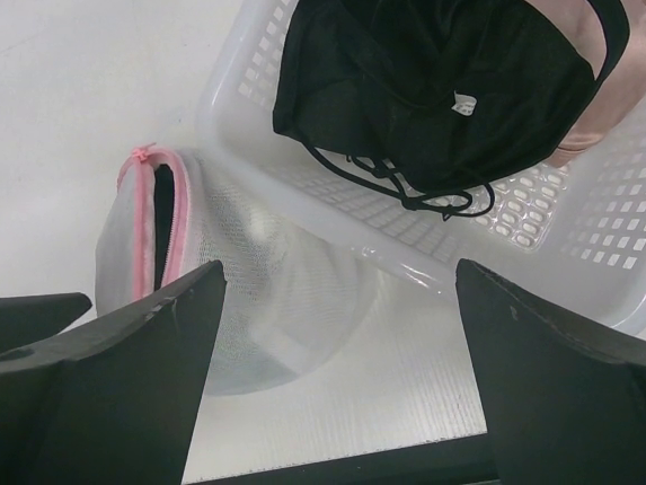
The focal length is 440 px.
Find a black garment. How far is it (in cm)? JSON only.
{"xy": [388, 40], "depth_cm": 25.5}
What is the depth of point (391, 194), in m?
0.32
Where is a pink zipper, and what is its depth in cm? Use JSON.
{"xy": [150, 157], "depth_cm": 24.2}
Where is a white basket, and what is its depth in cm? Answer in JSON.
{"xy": [595, 236], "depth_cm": 25.4}
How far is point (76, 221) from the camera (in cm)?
40.7
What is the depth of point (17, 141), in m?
0.43
